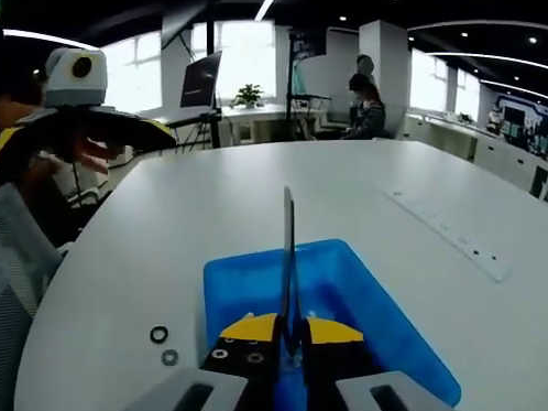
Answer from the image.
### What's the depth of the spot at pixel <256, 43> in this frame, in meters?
It's roughly 3.601 meters from the lens.

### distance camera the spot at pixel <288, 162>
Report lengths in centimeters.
58.5 centimeters from the camera.

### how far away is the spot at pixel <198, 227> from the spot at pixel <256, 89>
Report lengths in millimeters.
My estimate is 3192 millimeters.

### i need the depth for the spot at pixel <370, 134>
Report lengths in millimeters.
1873 millimeters or so.

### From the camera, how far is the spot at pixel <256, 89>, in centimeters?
The spot at pixel <256, 89> sits about 303.0 centimeters away.

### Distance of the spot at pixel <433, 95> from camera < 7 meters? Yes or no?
Yes

